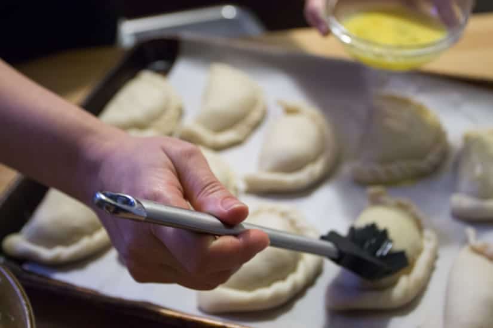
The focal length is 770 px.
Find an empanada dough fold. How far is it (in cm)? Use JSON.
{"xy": [276, 288], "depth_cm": 52.5}
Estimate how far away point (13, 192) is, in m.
0.566
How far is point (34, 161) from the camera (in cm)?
48.6
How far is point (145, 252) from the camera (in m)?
0.431
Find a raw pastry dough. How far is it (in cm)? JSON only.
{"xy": [267, 269], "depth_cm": 53.2}
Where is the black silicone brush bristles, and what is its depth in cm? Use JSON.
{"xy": [367, 252], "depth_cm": 51.1}
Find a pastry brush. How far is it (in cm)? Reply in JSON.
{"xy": [333, 244], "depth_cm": 50.2}
